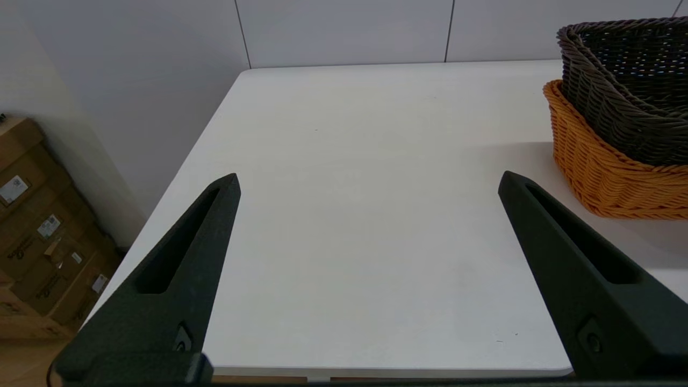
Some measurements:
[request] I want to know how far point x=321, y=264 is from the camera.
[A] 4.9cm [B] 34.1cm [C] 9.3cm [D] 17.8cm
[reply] [B] 34.1cm
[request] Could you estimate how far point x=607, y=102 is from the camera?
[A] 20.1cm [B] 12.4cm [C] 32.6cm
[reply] [C] 32.6cm
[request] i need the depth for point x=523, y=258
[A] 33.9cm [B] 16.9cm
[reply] [A] 33.9cm
